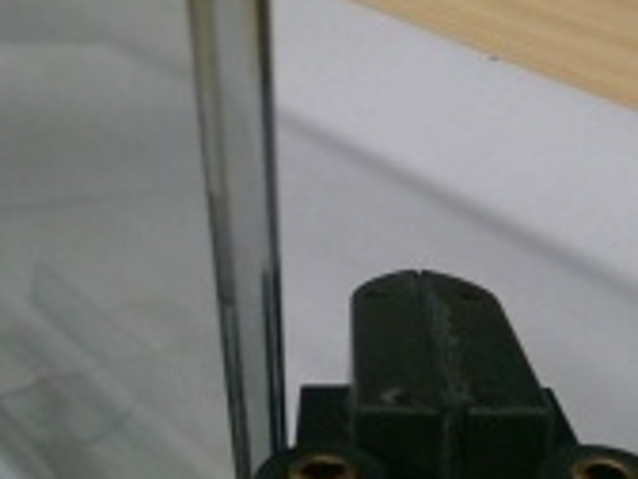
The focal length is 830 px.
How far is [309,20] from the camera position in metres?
0.294

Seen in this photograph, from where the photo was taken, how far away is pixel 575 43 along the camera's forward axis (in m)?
0.291

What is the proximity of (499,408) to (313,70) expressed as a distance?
0.706ft

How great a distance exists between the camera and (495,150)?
0.235 meters

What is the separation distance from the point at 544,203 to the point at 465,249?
25 millimetres

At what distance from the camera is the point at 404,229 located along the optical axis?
224 mm

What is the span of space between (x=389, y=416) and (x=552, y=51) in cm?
24.3

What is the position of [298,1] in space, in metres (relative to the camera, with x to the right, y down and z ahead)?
(-0.007, -0.086, 0.304)

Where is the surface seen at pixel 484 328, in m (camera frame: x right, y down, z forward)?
(0.018, 0.010, 0.091)

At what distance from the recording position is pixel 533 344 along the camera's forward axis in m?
0.193

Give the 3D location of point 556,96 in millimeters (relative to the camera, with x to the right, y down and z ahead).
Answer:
(70, -42, 244)

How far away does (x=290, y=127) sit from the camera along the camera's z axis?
26.1cm

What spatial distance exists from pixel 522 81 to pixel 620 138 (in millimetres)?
37

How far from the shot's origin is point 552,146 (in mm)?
232

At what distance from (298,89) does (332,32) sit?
1.15 inches

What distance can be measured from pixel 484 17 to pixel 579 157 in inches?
4.08

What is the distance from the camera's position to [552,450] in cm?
7.4

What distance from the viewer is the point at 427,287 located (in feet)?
0.347
